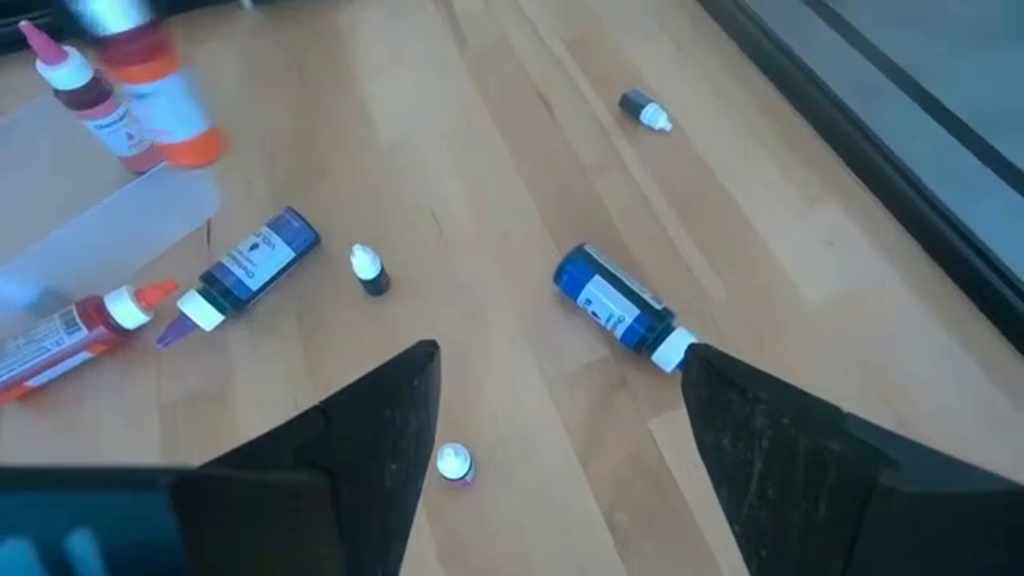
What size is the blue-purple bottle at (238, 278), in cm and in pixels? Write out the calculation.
Actual size ≈ 12.2 cm
Edge pixels: (161, 347), (306, 219)
Size in pixels = √((306 − 161)² + (347 − 219)²) = 193 px
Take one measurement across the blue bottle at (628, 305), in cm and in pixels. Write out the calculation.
Actual size ≈ 3.4 cm
Edge pixels: (609, 328), (644, 287)
Size in pixels = √((644 − 609)² + (328 − 287)²) = 54 px
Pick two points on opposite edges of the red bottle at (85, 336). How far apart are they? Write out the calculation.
Actual size ≈ 3.4 cm
Edge pixels: (70, 307), (95, 355)
Size in pixels = √((95 − 70)² + (355 − 307)²) = 54 px
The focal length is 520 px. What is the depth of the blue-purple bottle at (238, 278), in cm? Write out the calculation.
Distance from the camera = focal length × actual size / size in pixels = 520 × 12.2 / 193 = 32.9 cm
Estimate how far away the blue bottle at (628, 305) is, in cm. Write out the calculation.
Distance from the camera = focal length × actual size / size in pixels = 520 × 3.4 / 54 = 32.7 cm
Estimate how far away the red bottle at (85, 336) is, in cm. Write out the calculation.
Distance from the camera = focal length × actual size / size in pixels = 520 × 3.4 / 54 = 32.7 cm
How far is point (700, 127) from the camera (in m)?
0.428
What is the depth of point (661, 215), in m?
0.388
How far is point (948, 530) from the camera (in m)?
0.048
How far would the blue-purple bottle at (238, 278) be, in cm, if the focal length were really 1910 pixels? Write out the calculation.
Distance from the camera = focal length × actual size / size in pixels = 1910 × 12.2 / 193 = 120.7 cm
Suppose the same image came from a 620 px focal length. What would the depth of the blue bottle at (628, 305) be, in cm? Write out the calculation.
Distance from the camera = focal length × actual size / size in pixels = 620 × 3.4 / 54 = 39.0 cm
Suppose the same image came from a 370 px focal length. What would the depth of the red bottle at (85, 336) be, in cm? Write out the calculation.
Distance from the camera = focal length × actual size / size in pixels = 370 × 3.4 / 54 = 23.3 cm
